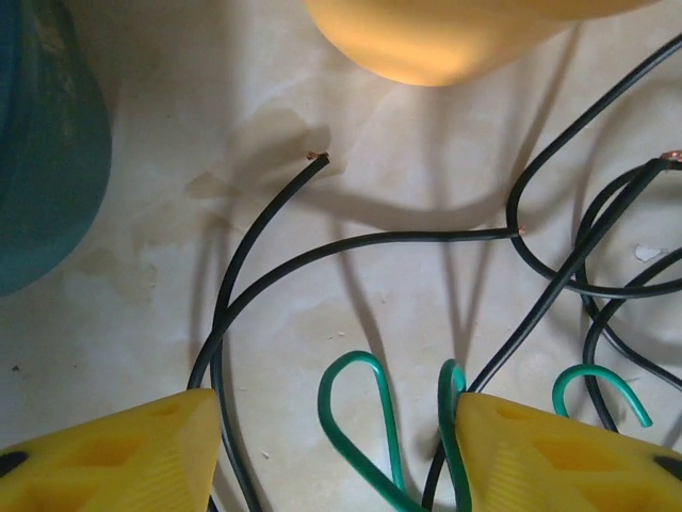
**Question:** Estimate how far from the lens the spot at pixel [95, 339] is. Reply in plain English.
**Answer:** It's 11.7 centimeters away.

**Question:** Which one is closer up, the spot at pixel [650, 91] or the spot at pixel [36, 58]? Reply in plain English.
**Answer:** I'd say the spot at pixel [36, 58].

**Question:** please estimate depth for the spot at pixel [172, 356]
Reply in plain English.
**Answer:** That's 12.0 centimeters.

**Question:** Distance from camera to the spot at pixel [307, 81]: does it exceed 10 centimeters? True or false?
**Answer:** true

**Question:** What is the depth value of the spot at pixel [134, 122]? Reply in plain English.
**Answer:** Close to 11.7 centimeters.

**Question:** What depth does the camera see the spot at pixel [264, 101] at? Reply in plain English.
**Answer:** It's about 12.2 centimeters away.

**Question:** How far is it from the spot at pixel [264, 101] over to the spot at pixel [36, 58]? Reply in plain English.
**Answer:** About 6.5 centimeters, straight-line.

